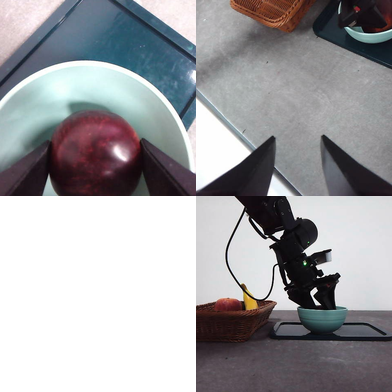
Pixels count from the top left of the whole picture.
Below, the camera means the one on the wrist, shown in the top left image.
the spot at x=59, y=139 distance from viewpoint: 10.9 cm
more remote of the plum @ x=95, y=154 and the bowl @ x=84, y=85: the bowl
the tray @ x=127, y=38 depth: 18.9 cm
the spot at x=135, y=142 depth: 10.9 cm
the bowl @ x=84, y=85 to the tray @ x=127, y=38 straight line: 7.9 cm
